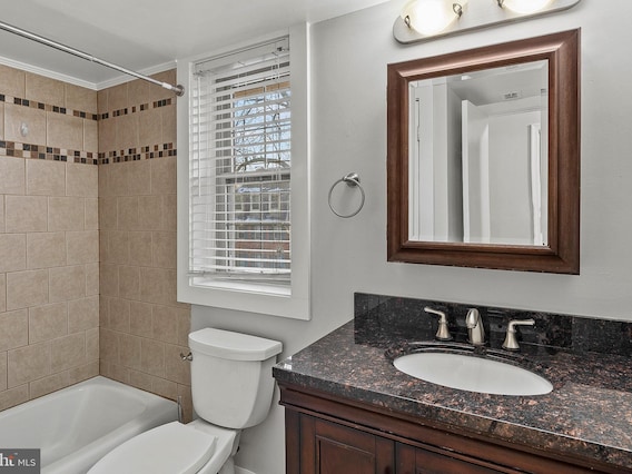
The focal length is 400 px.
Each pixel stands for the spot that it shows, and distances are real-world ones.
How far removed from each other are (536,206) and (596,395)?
600 millimetres

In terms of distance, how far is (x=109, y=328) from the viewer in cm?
270

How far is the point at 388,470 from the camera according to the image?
1040 millimetres

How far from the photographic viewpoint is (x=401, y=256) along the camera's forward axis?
1568 mm

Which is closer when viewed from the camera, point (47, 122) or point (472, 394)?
point (472, 394)

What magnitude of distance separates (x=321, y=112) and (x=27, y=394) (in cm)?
235

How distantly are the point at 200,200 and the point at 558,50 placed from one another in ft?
5.79

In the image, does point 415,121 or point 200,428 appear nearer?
point 415,121

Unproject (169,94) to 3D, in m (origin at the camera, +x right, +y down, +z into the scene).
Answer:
(-0.86, -0.84, 2.36)

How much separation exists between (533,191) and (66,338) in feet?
9.00

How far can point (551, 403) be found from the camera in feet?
3.16

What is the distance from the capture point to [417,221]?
60.9 inches

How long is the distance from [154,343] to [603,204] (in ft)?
7.83

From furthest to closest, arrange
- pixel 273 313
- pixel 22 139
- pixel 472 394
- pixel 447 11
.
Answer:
pixel 22 139 → pixel 273 313 → pixel 447 11 → pixel 472 394

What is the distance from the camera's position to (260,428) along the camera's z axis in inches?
81.0

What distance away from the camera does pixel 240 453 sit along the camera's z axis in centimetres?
215

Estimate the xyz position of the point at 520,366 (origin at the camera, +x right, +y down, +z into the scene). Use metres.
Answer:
(0.63, 0.40, 1.22)

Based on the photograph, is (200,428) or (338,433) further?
(200,428)

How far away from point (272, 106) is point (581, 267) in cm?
149

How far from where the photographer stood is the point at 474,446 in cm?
93

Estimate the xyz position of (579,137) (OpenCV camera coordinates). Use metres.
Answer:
(0.84, -0.32, 1.27)

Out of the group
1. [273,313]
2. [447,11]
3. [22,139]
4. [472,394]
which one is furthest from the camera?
[22,139]

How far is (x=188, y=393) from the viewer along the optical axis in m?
2.34
